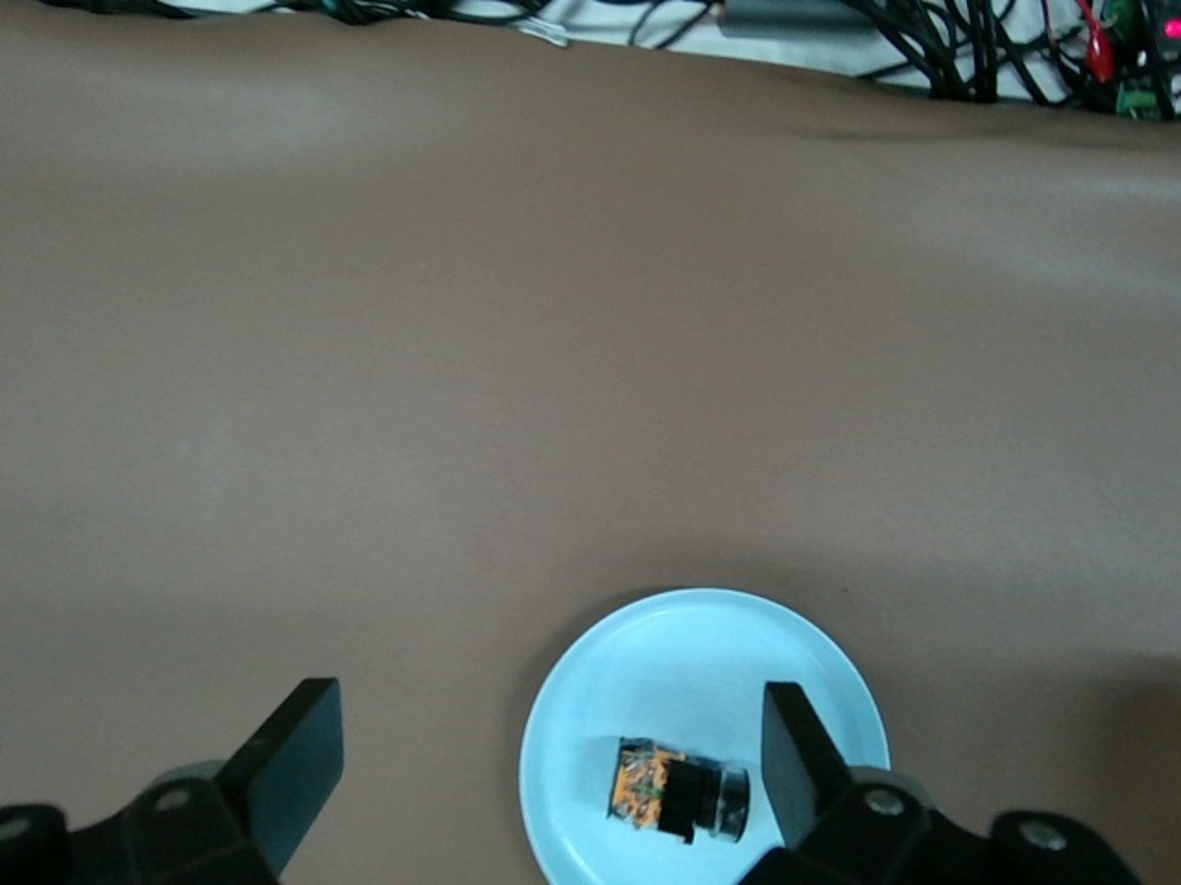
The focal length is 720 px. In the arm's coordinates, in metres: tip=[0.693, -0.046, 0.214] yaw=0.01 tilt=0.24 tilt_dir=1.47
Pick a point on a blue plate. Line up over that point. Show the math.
Blue plate: at (674, 668)
Where the gripper would land: (568, 627)
Error right in the image ≈ 0.055 m
Error up in the image ≈ -0.022 m
Image right, in the arm's axes = (cos(yaw), sin(yaw)) = (cos(0.01), sin(0.01)) = (1.000, 0.010)
Image up, in the arm's axes = (-sin(yaw), cos(yaw)) = (-0.010, 1.000)
Move = error right × image right + error up × image up = 0.055 × (1.000, 0.010) + (-0.022) × (-0.010, 1.000) = (0.055, -0.021) m
Target = tip + move = (0.693, -0.046) + (0.055, -0.021) = (0.748, -0.067) m
Length of the move = √(0.055² + (-0.021)²) = 0.059 m
Lined up before moving (within 0.02 m)? 0.059 ≥ 0.02, so no
